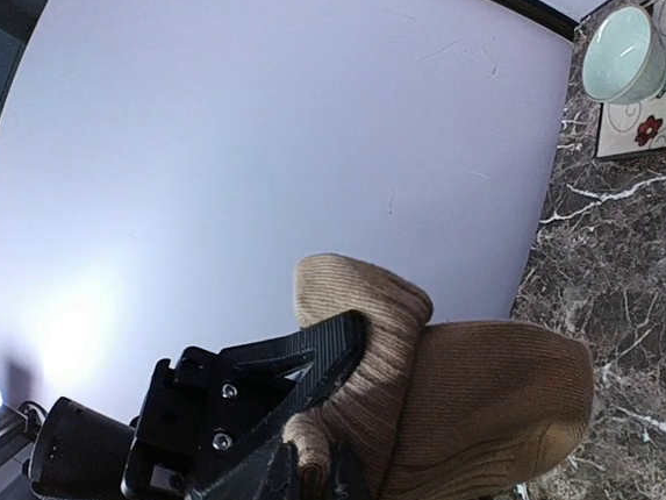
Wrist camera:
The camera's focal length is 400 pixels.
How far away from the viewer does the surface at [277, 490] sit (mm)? about 69 mm
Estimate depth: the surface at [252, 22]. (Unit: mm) about 550 mm
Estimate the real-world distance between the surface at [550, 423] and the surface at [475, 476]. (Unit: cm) about 2.7 cm
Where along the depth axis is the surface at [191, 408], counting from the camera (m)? about 0.137 m
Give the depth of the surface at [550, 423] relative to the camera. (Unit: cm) about 9.9 cm
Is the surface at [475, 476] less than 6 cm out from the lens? no
